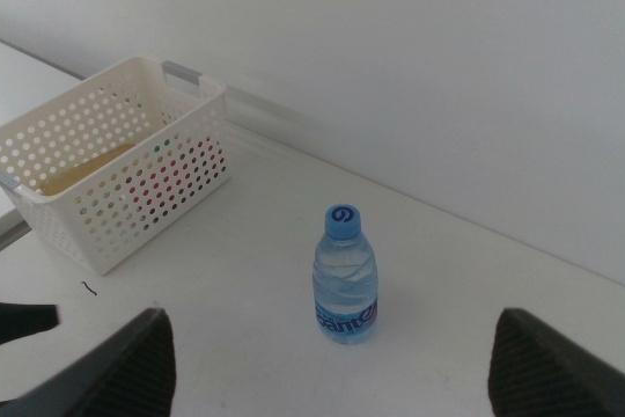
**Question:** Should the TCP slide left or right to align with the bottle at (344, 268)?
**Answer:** right

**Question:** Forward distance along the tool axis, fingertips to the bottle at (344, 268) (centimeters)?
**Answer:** 31.5

